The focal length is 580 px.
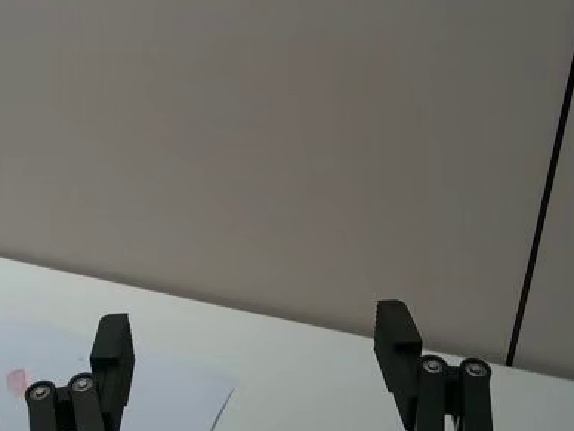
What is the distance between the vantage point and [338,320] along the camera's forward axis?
48.0 cm

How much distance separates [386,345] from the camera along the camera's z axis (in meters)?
0.163

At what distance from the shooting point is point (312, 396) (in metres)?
0.414

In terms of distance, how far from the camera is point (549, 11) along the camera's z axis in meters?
0.339

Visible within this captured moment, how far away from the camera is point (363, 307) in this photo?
468 millimetres

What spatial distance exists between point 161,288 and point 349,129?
227 mm

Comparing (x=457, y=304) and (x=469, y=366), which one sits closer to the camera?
(x=469, y=366)

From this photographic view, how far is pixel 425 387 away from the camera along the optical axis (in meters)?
0.145

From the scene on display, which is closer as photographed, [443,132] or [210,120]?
[443,132]

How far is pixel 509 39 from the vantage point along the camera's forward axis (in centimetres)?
35.1

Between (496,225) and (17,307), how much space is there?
382mm

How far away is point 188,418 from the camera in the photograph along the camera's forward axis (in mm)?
391

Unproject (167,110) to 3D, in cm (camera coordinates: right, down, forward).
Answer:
(-9.1, -8.0, 43.5)

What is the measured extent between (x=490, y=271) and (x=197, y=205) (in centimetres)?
22.3

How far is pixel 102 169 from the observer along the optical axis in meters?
0.476

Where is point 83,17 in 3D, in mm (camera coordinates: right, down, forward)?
(-153, -149, 418)

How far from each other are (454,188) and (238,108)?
160 mm

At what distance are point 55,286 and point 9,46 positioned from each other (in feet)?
0.693

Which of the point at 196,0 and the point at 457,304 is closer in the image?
the point at 196,0

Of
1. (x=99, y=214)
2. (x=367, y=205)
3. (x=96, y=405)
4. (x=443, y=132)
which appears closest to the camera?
(x=96, y=405)

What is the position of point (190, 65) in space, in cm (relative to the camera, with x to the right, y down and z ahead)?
(-7.0, -10.9, 41.4)

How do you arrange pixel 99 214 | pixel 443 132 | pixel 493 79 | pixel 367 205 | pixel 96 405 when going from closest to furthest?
pixel 96 405 → pixel 493 79 → pixel 443 132 → pixel 367 205 → pixel 99 214

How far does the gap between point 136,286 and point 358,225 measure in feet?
0.705
